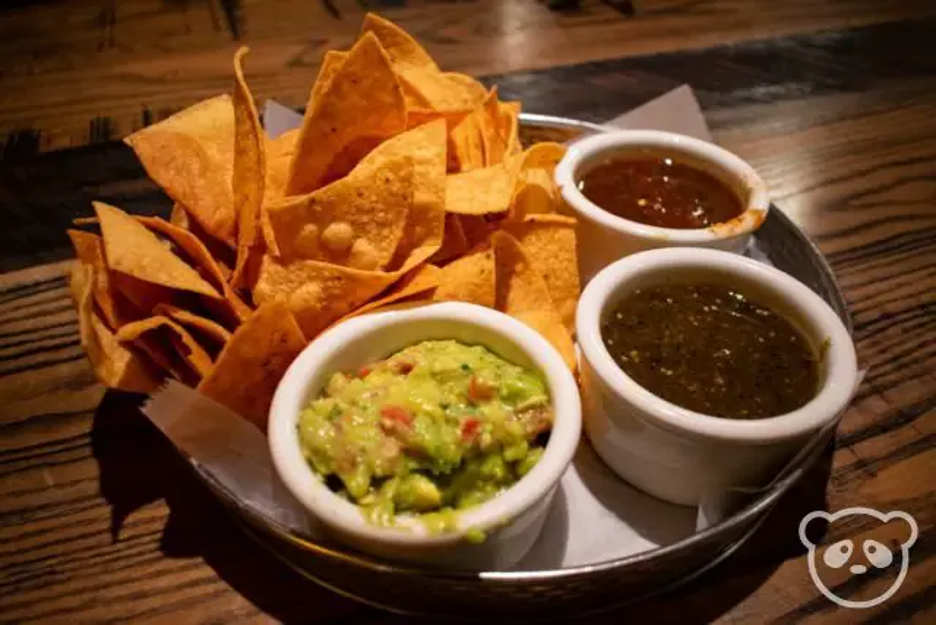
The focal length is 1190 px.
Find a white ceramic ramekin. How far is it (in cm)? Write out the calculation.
Pixel: (489, 517)
Edges: (281, 382), (556, 479)
Size in pixels = √((556 - 281)² + (479 - 382)²) = 292 px
Real size ≈ 8.8 cm
Distance from the camera = focal length × real size / size in pixels = 1190 × 8.8 / 292 = 35.9 cm
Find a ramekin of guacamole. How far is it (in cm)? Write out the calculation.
Pixel: (426, 431)
Edges: (303, 451), (552, 410)
Size in pixels = √((552 - 303)² + (451 - 410)²) = 252 px
Real size ≈ 7.4 cm
Distance from the camera = focal length × real size / size in pixels = 1190 × 7.4 / 252 = 34.9 cm
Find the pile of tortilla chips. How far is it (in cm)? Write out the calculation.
Pixel: (323, 226)
Edges: (73, 296), (560, 155)
Size in pixels = √((560 - 73)² + (296 - 155)²) = 507 px
Real size ≈ 17.6 cm
Distance from the camera = focal length × real size / size in pixels = 1190 × 17.6 / 507 = 41.3 cm
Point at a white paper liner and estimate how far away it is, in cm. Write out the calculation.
Pixel: (582, 489)
Edges: (173, 442), (834, 425)
Size in pixels = √((834 - 173)² + (442 - 425)²) = 661 px
Real size ≈ 21.0 cm
Distance from the camera = focal length × real size / size in pixels = 1190 × 21.0 / 661 = 37.8 cm
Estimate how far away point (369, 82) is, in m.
0.42
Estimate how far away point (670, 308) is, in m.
0.41
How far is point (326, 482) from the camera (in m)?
0.35
